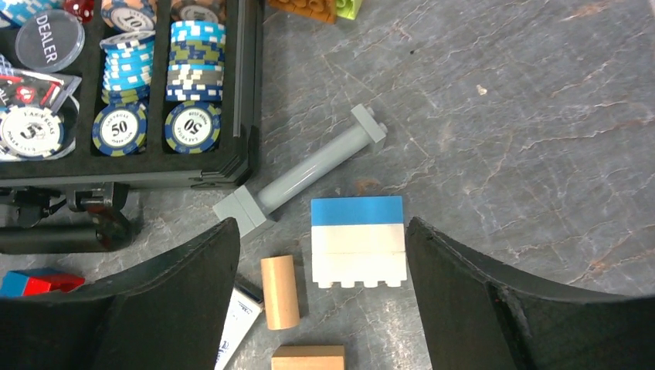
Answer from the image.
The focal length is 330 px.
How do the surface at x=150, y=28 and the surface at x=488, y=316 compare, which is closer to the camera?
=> the surface at x=488, y=316
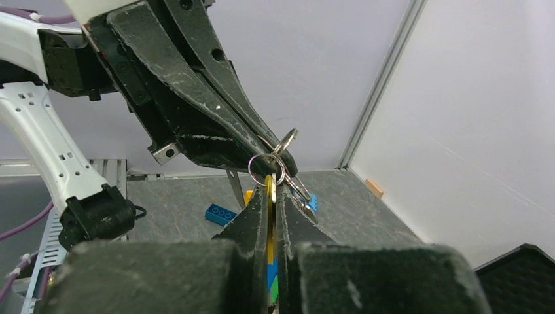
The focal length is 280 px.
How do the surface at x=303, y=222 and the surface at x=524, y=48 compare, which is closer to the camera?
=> the surface at x=303, y=222
